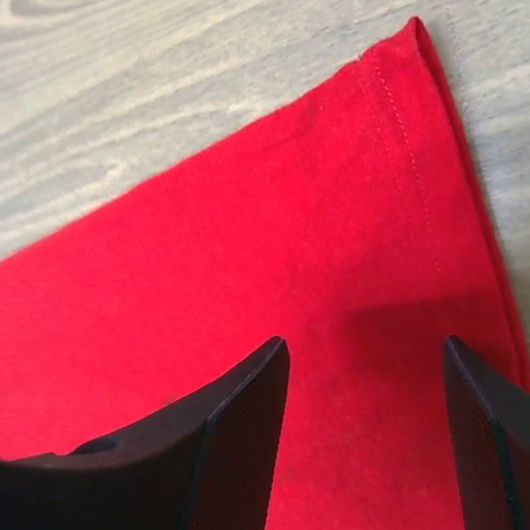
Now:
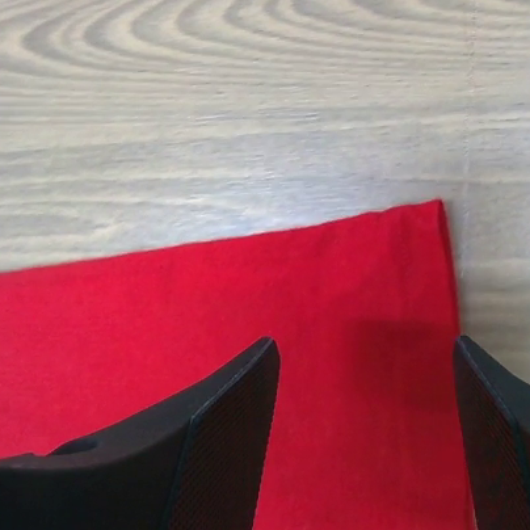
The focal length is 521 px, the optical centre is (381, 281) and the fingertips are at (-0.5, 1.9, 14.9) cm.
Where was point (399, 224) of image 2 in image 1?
[378, 65]
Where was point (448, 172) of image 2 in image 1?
out of view
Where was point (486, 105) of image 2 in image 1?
out of view
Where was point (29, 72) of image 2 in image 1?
[23, 37]
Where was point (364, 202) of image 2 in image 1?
[341, 56]
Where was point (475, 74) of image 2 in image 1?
out of view
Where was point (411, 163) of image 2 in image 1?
out of view
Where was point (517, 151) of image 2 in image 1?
out of view
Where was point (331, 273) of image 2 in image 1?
[324, 145]
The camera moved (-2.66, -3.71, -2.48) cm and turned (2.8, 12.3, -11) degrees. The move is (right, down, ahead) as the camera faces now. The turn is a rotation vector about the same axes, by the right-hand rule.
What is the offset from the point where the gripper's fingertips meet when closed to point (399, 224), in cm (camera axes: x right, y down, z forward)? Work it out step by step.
Match in image 1: (378, 65)
Lens distortion: small
With the camera's turn undone = (378, 65) rotated by (-2.8, -12.3, 11) degrees = (305, 84)
Disparity in y = 84 - 224 = -140 px
Pixels from centre = 84 - 281 = -197 px
Depth = (focal length · move down - pixels from centre · move ahead) / disparity = (521 · (-3.71) - (-197) · (-2.48)) / (-140) = (-1932.91 - 488.56) / (-140) = -2421.47 / (-140) = 17.3 cm
Right of the camera = (x - centre x) · depth / focal length = (399 - 381) · 17.3 / 521 = 0.6 cm
Down from the camera = (y - centre y) · depth / focal length = (224 - 281) · 17.3 / 521 = -1.9 cm
Offset = (right, down, depth) - fingertips = (0.6, -1.9, 17.3) - (-0.5, 1.9, 14.9) = (1.1, -3.8, 2.4) cm
Between the fingers? no
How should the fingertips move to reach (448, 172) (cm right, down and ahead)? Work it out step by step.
Match in image 1: out of view, so can't triangulate
Depth by eye ≈ 17.1 cm
Right of the camera = (x - centre x) · depth / focal length = (448 - 381) · 17.1 / 521 = 2.2 cm
Down from the camera = (y - centre y) · depth / focal length = (172 - 281) · 17.1 / 521 = -3.6 cm
Offset = (right, down, depth) - fingertips = (2.2, -3.6, 17.1) - (-0.5, 1.9, 14.9) = (2.7, -5.5, 2.2) cm
Between the fingers? no
